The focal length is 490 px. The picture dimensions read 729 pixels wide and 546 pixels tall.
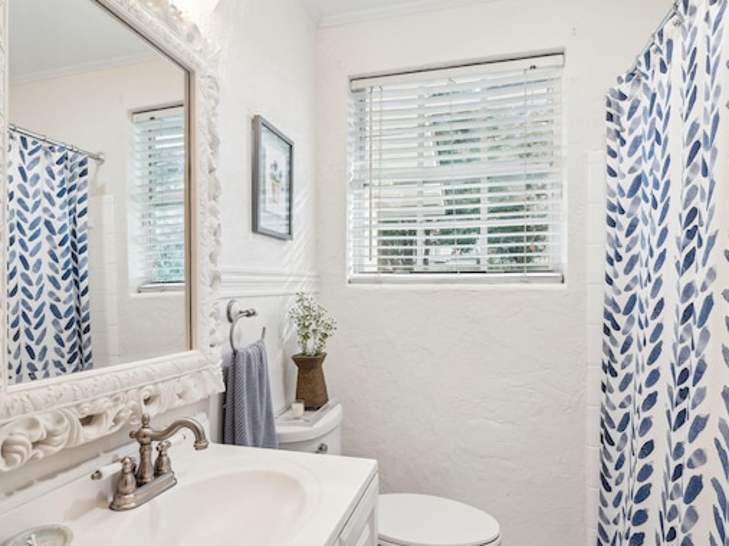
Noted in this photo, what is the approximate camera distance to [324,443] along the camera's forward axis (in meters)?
1.70

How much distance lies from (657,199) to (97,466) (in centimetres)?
153

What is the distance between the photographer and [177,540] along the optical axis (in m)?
0.91

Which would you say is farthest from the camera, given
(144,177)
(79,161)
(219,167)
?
(219,167)

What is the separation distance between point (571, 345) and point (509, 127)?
0.93 m

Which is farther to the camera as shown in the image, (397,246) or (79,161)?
(397,246)

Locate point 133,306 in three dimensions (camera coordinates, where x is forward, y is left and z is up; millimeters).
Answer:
(1006, 489, -71)

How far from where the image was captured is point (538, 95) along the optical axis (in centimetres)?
208

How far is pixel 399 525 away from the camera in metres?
1.62

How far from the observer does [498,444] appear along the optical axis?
202 centimetres

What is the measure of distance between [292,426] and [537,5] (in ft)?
6.25

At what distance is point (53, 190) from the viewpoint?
820 mm

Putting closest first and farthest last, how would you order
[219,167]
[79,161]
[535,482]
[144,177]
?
[79,161] → [144,177] → [219,167] → [535,482]

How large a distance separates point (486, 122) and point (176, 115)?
4.64ft

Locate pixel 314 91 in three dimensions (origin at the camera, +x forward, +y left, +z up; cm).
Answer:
(219, 23, 82)

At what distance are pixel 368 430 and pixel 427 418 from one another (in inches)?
10.5

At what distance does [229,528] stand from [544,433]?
1.42m

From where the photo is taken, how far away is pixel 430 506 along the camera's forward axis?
5.81 ft

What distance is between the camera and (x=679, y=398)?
118cm

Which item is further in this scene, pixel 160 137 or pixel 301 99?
pixel 301 99

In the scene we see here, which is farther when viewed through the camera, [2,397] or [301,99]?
[301,99]

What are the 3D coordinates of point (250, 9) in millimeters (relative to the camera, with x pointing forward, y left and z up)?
(1585, 373, 864)

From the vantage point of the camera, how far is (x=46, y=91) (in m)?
0.80
